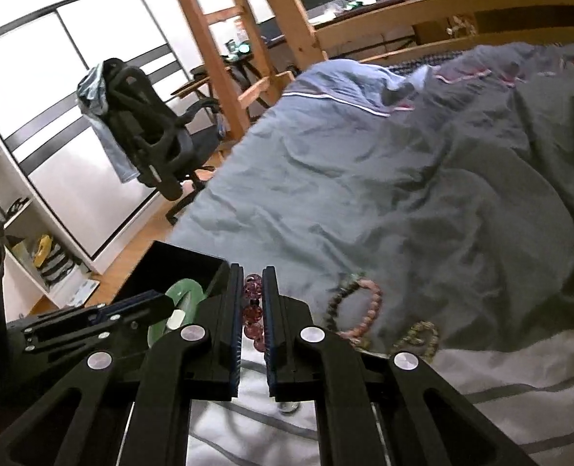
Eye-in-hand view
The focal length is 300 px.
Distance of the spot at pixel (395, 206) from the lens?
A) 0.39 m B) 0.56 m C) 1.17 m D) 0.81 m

A

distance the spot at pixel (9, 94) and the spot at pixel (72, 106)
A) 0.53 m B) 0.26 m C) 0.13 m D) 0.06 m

A

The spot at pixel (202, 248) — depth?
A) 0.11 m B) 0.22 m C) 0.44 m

C

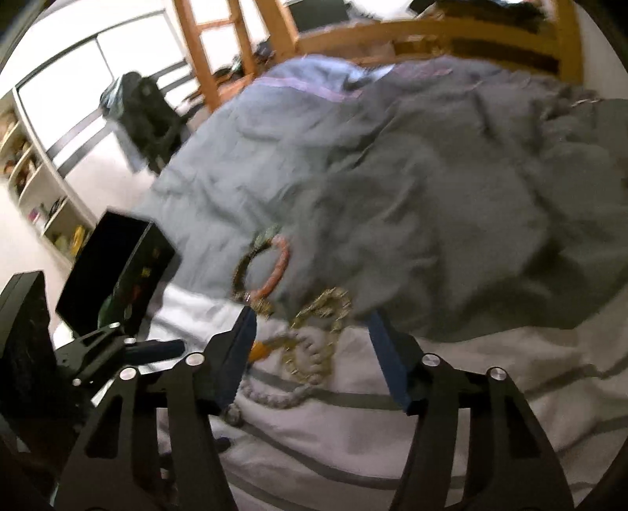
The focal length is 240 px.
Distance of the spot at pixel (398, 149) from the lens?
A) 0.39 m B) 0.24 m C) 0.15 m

B

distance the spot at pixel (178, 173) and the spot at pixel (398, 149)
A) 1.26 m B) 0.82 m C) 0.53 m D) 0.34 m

D

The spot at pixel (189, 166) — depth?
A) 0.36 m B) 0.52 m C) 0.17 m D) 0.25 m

A

